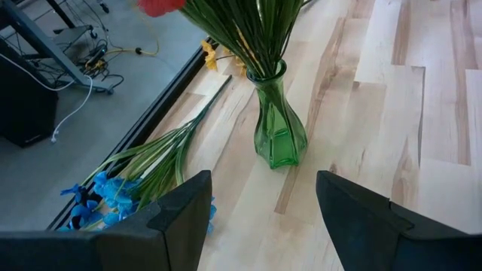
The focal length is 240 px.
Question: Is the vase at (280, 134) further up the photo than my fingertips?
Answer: yes

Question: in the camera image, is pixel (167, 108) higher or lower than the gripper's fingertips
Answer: higher

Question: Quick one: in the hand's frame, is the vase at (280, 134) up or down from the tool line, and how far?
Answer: down by 0.032 meters

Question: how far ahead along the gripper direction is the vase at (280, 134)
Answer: approximately 0.154 meters

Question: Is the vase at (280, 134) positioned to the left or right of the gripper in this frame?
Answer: right

